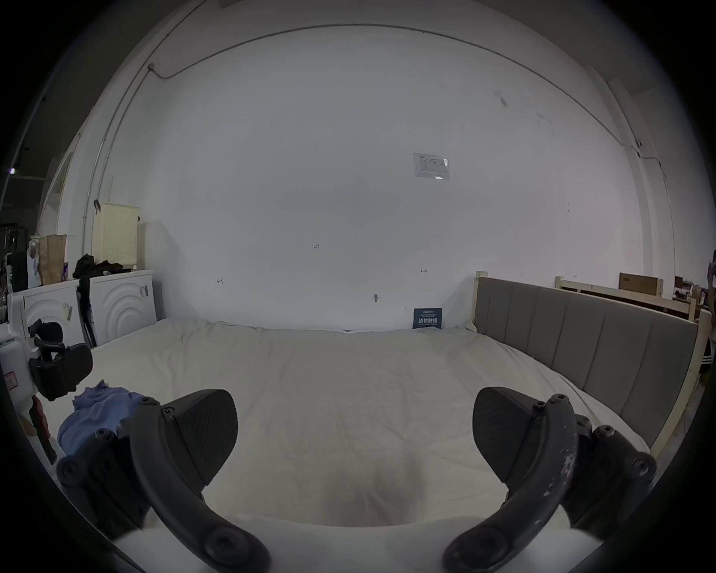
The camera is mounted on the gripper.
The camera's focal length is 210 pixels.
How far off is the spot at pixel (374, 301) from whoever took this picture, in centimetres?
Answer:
117.8 centimetres
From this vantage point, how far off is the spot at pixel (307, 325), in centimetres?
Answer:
118.8 centimetres
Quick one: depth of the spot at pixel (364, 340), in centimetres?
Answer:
99.3 centimetres
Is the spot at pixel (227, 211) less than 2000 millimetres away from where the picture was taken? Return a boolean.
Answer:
True
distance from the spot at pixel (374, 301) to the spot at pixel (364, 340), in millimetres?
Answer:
261 millimetres
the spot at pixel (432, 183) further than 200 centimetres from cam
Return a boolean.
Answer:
False
